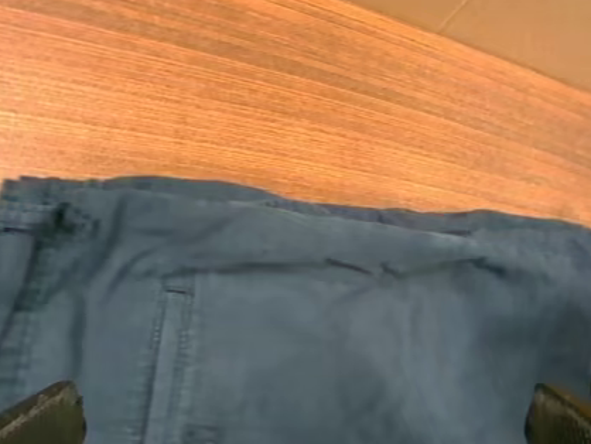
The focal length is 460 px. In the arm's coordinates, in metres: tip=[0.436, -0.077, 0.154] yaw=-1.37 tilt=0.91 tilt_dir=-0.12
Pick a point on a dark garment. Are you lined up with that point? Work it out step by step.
Dark garment: at (306, 348)
Going straight down, the gripper lands at: (186, 418)
Error right in the image: about 0.066 m
Error up in the image: about 0.041 m
Image right, in the arm's axes = (cos(yaw), sin(yaw)) = (cos(-1.37), sin(-1.37)) = (0.199, -0.980)
Image up, in the arm's axes = (-sin(yaw), cos(yaw)) = (0.980, 0.199)
Move = error right * image right + error up * image up = 0.066 * (0.199, -0.980) + 0.041 * (0.980, 0.199) = (0.053, -0.057) m
Target = tip + move = (0.436, -0.077) + (0.053, -0.057) = (0.489, -0.134) m
Length of the move = sqrt(0.053^2 + (-0.057)^2) = 0.078 m
Lined up (within 0.02 m)? 0.078 >= 0.02, so no
